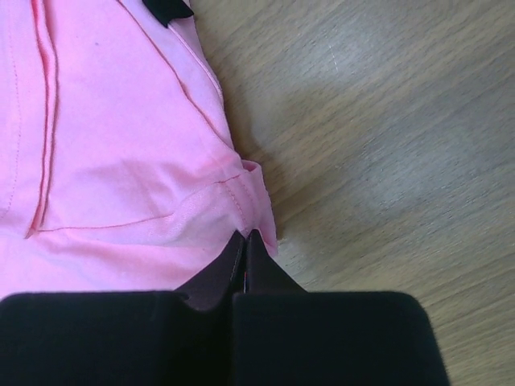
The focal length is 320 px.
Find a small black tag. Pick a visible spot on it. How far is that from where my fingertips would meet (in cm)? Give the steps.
Where the fingertips would meet: pixel (246, 236), depth ~ 14.9 cm
Small black tag: pixel (165, 15), depth ~ 13.8 cm
Forward = object depth - fingertip depth = 13.8 - 14.9 = -1.1 cm
Right of the fingertips ~ -3.6 cm
Down from the fingertips ~ -9.9 cm
Total distance = sqrt(forward**2 + right**2 + down**2) = sqrt((-1.1)**2 + (-3.6)**2 + (-9.9)**2) = 10.6 cm
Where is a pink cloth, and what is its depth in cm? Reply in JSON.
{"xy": [127, 188], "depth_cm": 17.3}
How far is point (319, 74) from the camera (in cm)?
14.5
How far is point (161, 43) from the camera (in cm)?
14.9
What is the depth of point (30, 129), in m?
0.175
